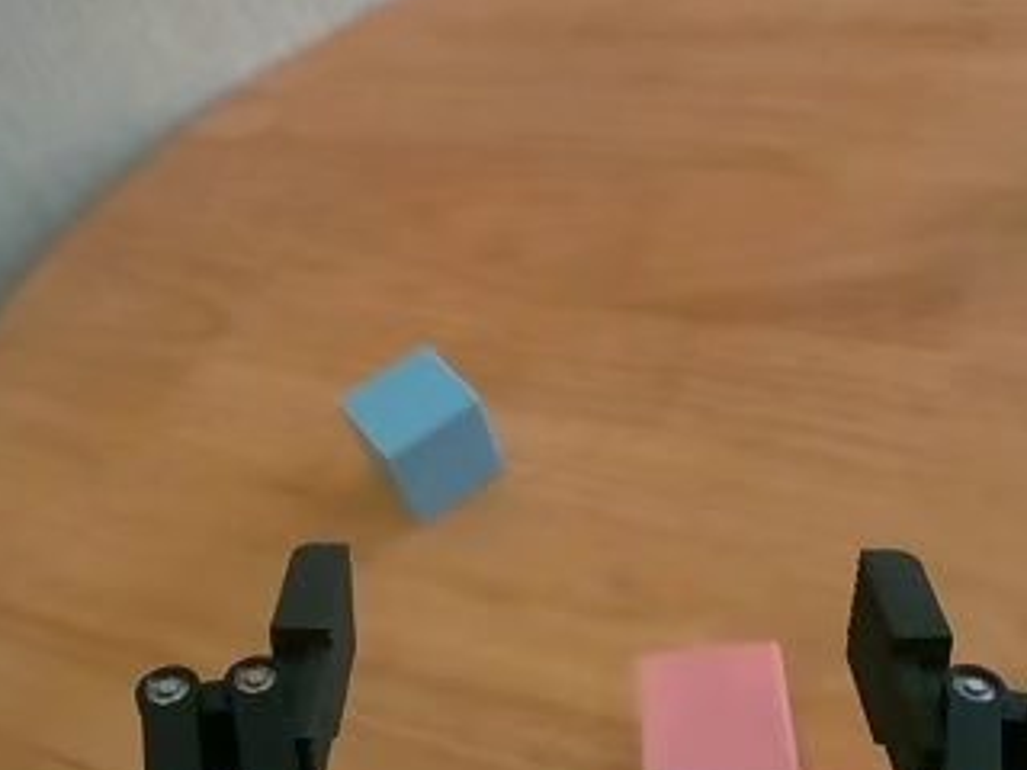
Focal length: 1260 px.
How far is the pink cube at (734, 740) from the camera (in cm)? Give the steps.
True span ≈ 3.1 cm
Edge pixels: (639, 747), (796, 737)
Span in pixels = √((796 − 639)² + (747 − 737)²) = 157 px
Distance from the camera = focal length × true span / span in pixels = 1260 × 3.1 / 157 = 24.9 cm
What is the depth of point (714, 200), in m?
0.432
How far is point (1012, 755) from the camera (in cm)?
14.0
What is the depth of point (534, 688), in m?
0.305
